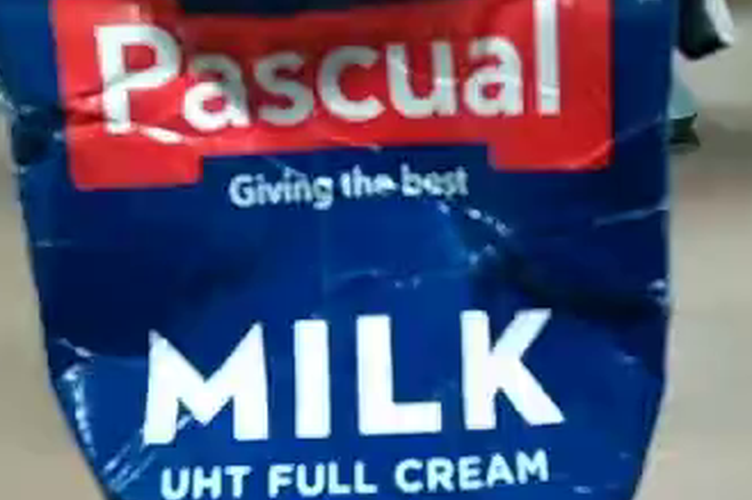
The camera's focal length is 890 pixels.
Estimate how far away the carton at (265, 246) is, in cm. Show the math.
Actual size ≈ 5.9 cm
Edge pixels: (30, 246), (668, 246)
Apparent size = 668 - 30 = 638 px
Distance from the camera = focal length × actual size / apparent size = 890 × 5.9 / 638 = 8.2 cm
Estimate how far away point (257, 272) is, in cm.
8.5
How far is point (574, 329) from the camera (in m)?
0.09
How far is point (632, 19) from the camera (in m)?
0.08
